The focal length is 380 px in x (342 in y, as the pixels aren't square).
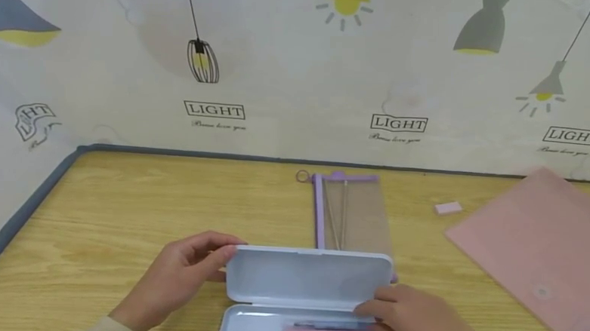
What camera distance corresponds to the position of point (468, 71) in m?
0.53

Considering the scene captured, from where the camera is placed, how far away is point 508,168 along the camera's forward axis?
63.7cm

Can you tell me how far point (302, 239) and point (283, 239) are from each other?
28 mm

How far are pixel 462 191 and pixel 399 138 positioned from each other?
0.503ft

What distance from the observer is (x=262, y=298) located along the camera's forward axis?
0.47 meters

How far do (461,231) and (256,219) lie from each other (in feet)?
1.06

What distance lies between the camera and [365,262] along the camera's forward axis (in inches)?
17.40

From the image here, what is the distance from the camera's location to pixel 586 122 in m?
0.56

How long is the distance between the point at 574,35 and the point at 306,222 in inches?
18.57

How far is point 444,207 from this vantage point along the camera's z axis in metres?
0.60

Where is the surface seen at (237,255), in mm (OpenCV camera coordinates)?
(-67, 118, 450)

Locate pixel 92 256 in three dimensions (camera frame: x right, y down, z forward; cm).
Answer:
(-27.9, 14.2, 55.7)

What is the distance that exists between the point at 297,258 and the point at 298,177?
9.28 inches

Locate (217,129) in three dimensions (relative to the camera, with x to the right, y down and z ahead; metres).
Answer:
(-0.127, -0.064, 0.656)

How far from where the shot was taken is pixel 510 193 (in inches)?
23.86

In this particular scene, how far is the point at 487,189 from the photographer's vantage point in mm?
621

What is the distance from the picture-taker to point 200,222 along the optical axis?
0.60 m
